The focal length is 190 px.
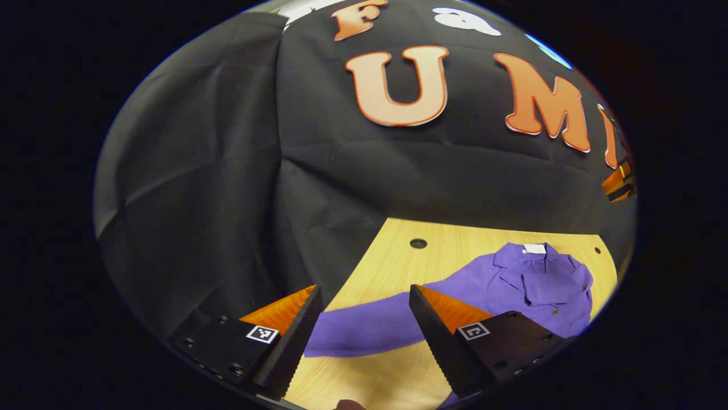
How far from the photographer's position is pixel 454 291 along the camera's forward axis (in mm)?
343

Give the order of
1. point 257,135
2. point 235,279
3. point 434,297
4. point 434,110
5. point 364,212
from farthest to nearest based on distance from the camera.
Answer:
1. point 364,212
2. point 257,135
3. point 235,279
4. point 434,110
5. point 434,297

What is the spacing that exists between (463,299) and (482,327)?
1.116 ft

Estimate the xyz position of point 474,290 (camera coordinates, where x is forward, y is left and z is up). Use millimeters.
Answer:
(336, -264, -219)

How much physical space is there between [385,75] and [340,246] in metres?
0.802

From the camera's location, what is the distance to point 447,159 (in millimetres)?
504

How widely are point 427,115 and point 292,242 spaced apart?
0.789 m

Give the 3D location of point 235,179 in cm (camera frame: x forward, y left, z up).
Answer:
(50.9, 44.3, 11.8)

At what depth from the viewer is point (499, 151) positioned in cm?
40.8

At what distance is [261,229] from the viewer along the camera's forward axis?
25.25 inches

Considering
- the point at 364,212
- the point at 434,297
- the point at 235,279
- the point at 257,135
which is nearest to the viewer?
the point at 434,297

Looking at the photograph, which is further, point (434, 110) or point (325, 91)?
point (325, 91)

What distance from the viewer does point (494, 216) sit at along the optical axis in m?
0.545

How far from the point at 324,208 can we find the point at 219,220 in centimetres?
44.5

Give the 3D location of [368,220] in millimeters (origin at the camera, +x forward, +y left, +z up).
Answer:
(778, -21, -56)

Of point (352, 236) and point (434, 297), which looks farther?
point (352, 236)

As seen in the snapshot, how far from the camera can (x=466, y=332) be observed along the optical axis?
61 mm

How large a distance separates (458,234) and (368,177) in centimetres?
40.6

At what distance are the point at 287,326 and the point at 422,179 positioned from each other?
1.934 ft

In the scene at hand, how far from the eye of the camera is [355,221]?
78.9 cm

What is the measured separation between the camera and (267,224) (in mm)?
669

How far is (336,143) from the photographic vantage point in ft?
2.031
